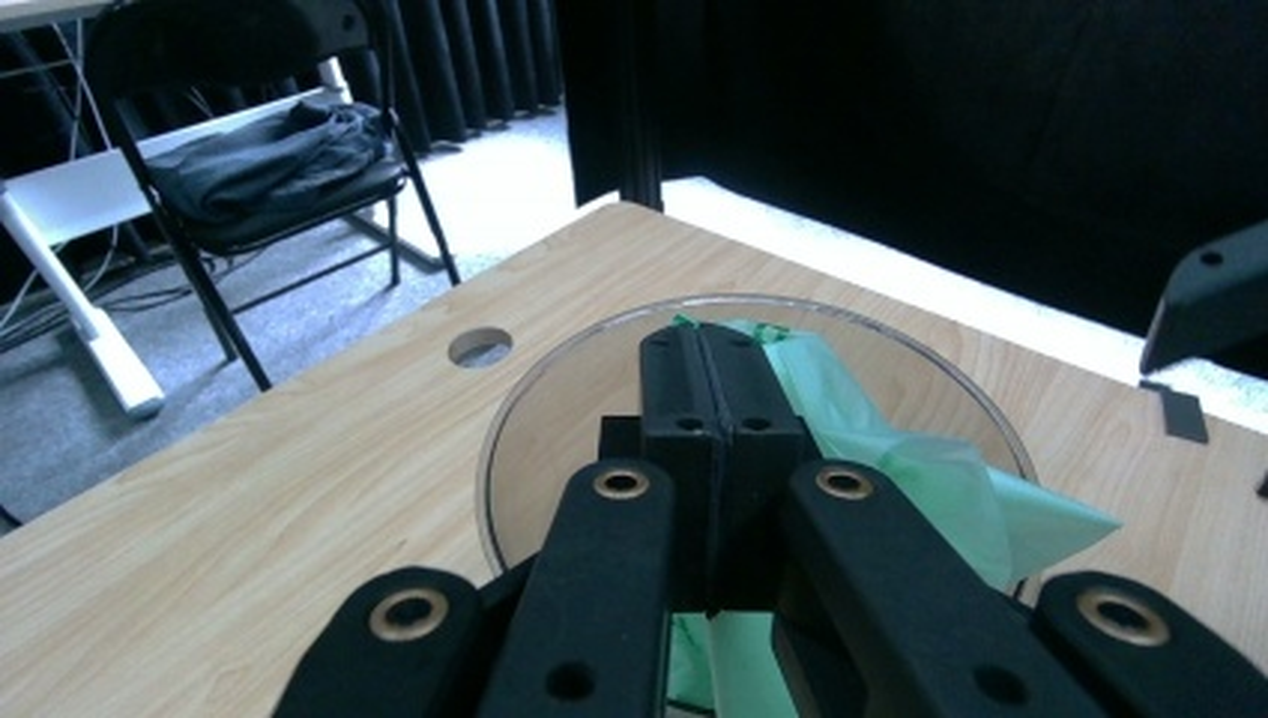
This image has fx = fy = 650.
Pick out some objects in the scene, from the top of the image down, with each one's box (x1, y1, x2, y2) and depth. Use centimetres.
- black folding chair: [84, 0, 461, 389], 103.6 cm
- white desk: [0, 0, 350, 419], 136.1 cm
- black curtain: [0, 0, 562, 302], 225.0 cm
- black curtain: [556, 0, 1268, 335], 108.4 cm
- clear round bowl: [478, 293, 1035, 571], 23.7 cm

